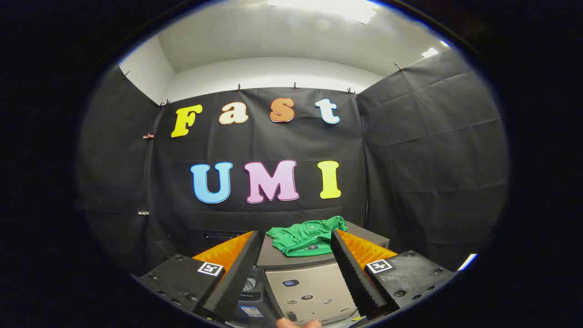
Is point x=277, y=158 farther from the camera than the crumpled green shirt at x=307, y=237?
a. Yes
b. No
a. Yes
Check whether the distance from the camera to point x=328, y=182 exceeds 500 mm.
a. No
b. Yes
b. Yes
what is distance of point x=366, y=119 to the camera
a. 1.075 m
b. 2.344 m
a. 1.075 m
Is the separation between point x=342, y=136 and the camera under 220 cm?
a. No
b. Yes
b. Yes
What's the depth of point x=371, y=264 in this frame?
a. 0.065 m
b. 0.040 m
a. 0.065 m
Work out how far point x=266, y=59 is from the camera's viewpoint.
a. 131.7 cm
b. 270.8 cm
a. 131.7 cm
